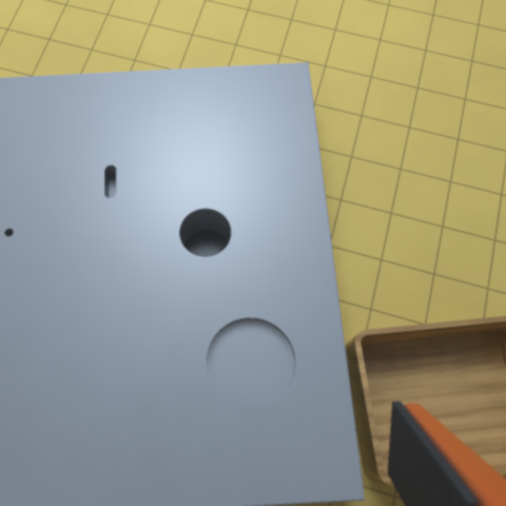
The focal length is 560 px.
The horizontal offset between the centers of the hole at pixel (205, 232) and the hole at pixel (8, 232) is 9.0 cm.
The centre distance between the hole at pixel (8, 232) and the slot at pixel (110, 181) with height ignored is 5.2 cm.
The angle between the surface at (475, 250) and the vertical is 90°.
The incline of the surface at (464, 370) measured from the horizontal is 0°.
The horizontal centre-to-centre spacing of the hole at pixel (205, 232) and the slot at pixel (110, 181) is 5.2 cm.
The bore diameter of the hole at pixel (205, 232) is 2.4 cm.
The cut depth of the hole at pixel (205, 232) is 2.7 cm.
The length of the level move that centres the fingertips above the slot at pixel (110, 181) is 12.2 cm.
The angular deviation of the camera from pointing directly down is 19°.
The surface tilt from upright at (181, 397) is 90°.
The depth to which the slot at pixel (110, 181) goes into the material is 1.1 cm.
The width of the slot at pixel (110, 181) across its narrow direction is 0.6 cm.
